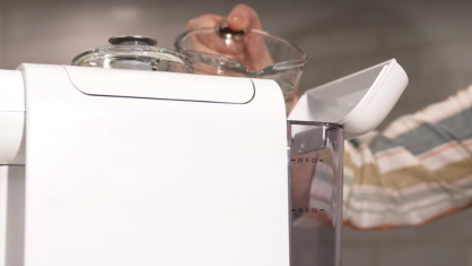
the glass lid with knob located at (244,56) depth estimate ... 1.065 metres
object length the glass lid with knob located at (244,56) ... 0.116 metres
